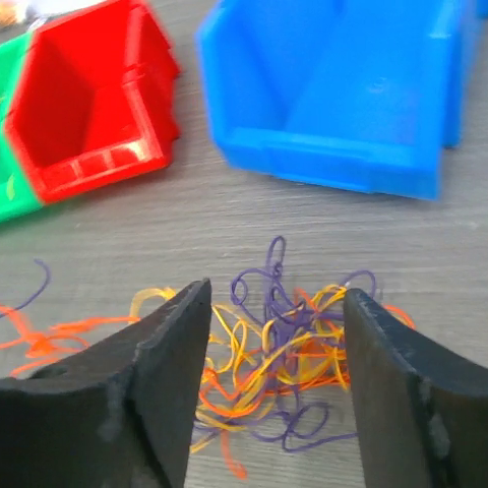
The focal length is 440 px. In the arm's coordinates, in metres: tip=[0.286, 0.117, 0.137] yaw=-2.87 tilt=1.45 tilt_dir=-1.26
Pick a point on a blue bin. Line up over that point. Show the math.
Blue bin: at (337, 75)
Where the gripper would land: (352, 385)
Offset right in the picture: about 0.010 m, after correcting for the viewing angle (in raw pixels, the point is left of the landing spot)
Offset up in the picture: about 0.254 m
Picture right, in the arm's axes = (cos(yaw), sin(yaw)) = (cos(-2.87), sin(-2.87)) = (-0.963, -0.268)
Picture up, in the arm's axes = (-sin(yaw), cos(yaw)) = (0.268, -0.963)
Move = offset right * picture right + offset up * picture up = 0.010 * (-0.963, -0.268) + 0.254 * (0.268, -0.963) = (0.058, -0.247) m
Goal = tip + move = (0.286, 0.117) + (0.058, -0.247) = (0.344, -0.130) m
Distance to move = sqrt(0.058^2 + (-0.247)^2) = 0.254 m
Lined up to begin with (within 0.02 m)? 0.254 >= 0.02, so no
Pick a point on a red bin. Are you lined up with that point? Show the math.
Red bin: at (92, 129)
Where the gripper would land: (352, 385)
Offset right in the picture: about -0.241 m
Offset up in the picture: about 0.271 m
Picture right, in the arm's axes = (cos(yaw), sin(yaw)) = (cos(-2.87), sin(-2.87)) = (-0.963, -0.268)
Picture up, in the arm's axes = (-sin(yaw), cos(yaw)) = (0.268, -0.963)
Move = offset right * picture right + offset up * picture up = -0.241 * (-0.963, -0.268) + 0.271 * (0.268, -0.963) = (0.305, -0.196) m
Goal = tip + move = (0.286, 0.117) + (0.305, -0.196) = (0.591, -0.079) m
Distance to move = sqrt(0.305^2 + (-0.196)^2) = 0.363 m
Lined up (within 0.02 m)? 0.363 >= 0.02, so no
